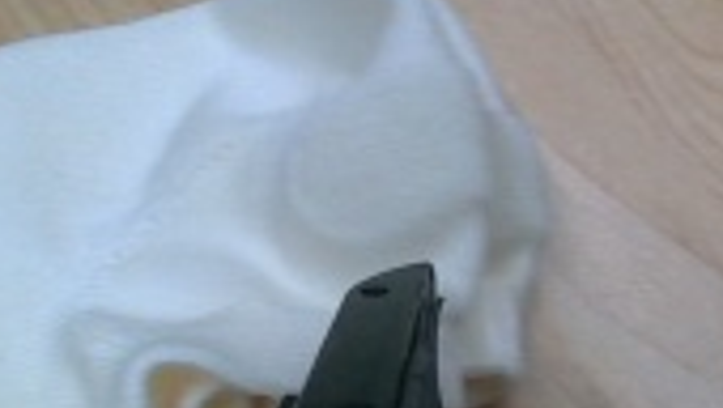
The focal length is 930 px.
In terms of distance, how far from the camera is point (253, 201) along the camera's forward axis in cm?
10.3

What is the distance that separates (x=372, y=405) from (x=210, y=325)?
32 mm

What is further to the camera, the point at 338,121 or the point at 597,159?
the point at 597,159

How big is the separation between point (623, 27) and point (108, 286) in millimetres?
96

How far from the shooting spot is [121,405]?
95 mm

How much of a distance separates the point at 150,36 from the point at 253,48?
0.048 feet

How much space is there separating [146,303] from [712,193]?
0.279 feet

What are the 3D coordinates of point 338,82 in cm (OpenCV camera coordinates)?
(-0.2, -1.4, 11.2)

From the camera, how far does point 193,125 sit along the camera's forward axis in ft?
0.38

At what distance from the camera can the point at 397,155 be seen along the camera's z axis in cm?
10.2

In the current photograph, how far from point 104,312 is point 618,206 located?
76 mm

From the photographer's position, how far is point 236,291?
100 mm

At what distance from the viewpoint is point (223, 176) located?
0.11m

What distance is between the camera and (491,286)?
0.344ft

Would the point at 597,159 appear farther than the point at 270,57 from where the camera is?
Yes

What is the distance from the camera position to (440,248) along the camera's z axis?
100mm

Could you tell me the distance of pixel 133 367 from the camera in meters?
0.10

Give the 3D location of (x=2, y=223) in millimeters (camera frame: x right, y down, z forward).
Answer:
(-39, 2, 109)

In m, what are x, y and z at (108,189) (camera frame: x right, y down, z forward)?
(-0.028, -0.001, 0.113)

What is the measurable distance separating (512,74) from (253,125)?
5.6cm
